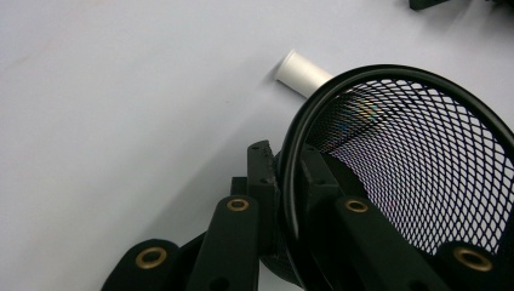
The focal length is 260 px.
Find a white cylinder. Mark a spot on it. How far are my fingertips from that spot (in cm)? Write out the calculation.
Where the fingertips would meet: at (279, 163), depth ≈ 11.4 cm
White cylinder: at (302, 73), depth ≈ 19.4 cm
Forward = object depth − fingertip depth = 19.4 − 11.4 = 8.0 cm
Right of the fingertips ≈ 2.4 cm
Down from the fingertips ≈ -6.1 cm
Straight-line distance = √(forward² + right² + down²) = √(8.0² + 2.4² + (-6.1)²) = 10.3 cm
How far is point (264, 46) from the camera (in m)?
0.22
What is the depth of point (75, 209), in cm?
16.4
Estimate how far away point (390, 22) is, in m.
0.26
